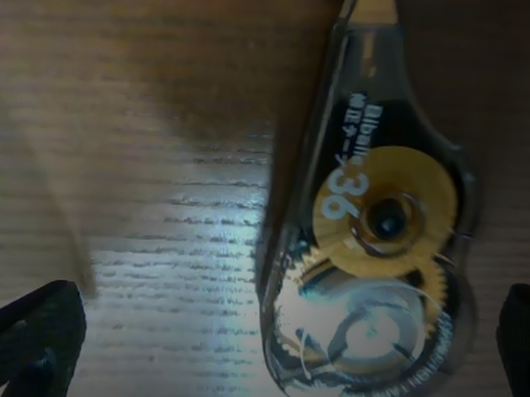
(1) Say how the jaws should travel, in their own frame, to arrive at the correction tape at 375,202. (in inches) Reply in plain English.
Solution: Getting the fingertips onto the correction tape at 375,202 requires moving 0.7 inches right, 1.0 inches up and 0.0 inches forward.
